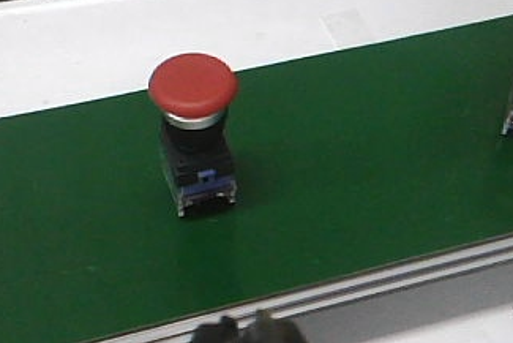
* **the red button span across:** 0.04 meters.
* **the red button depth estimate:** 0.32 meters.
